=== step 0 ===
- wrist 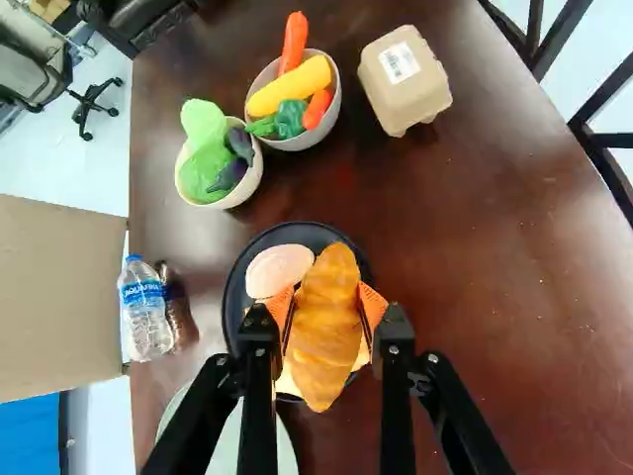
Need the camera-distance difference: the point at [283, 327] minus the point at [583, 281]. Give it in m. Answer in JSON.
{"result_m": -0.109}
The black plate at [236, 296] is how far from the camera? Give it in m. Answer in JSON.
{"result_m": 0.392}
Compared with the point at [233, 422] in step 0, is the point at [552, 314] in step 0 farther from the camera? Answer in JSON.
{"result": false}
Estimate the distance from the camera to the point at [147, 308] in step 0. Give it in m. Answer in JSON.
{"result_m": 0.406}
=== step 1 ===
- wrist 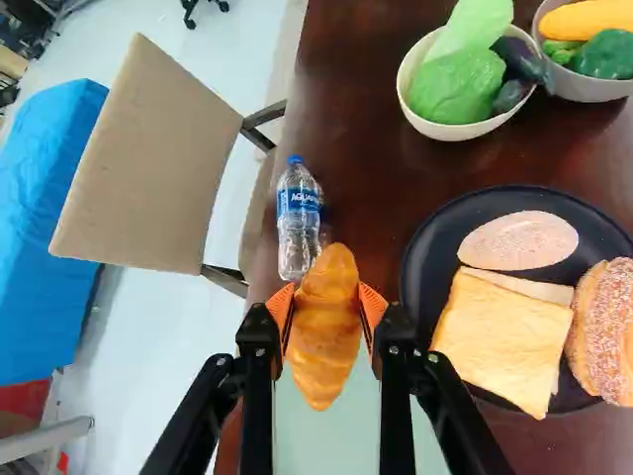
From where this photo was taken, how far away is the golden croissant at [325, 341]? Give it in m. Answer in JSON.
{"result_m": 0.157}
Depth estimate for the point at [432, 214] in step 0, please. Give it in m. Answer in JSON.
{"result_m": 0.327}
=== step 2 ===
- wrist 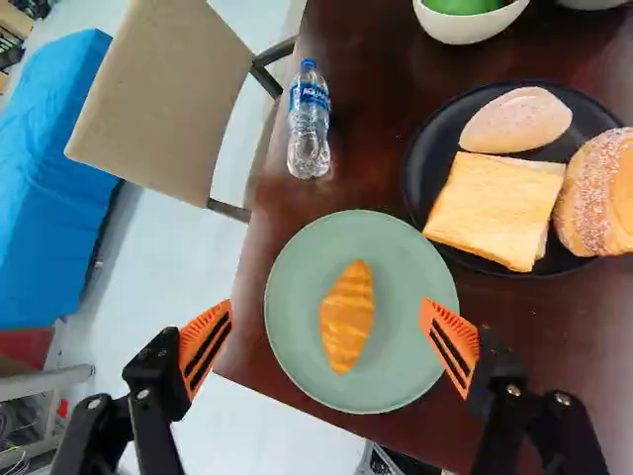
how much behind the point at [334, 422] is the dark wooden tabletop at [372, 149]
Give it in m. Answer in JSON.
{"result_m": 0.059}
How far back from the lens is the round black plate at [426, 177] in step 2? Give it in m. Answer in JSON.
{"result_m": 0.324}
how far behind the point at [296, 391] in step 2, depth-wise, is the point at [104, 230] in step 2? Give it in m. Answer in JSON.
{"result_m": 1.375}
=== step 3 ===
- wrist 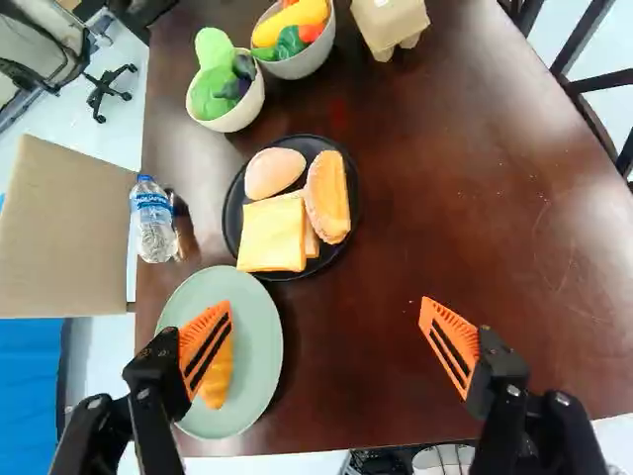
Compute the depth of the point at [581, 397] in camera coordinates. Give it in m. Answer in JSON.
{"result_m": 0.231}
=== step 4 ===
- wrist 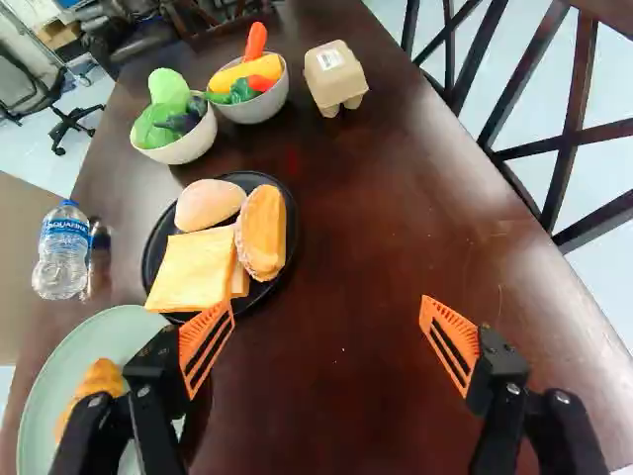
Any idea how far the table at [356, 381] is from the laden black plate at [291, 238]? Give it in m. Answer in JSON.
{"result_m": 0.197}
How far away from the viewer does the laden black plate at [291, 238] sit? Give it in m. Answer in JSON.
{"result_m": 0.337}
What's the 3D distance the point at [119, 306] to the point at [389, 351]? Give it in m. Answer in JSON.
{"result_m": 0.376}
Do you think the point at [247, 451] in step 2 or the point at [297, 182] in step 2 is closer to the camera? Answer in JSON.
{"result": "point at [297, 182] in step 2"}
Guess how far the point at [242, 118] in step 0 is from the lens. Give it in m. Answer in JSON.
{"result_m": 0.487}
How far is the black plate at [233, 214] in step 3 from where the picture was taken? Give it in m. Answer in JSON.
{"result_m": 0.428}
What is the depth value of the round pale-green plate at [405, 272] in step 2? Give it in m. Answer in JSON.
{"result_m": 0.304}
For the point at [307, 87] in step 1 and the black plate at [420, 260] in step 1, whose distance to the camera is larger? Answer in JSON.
{"result": "point at [307, 87] in step 1"}
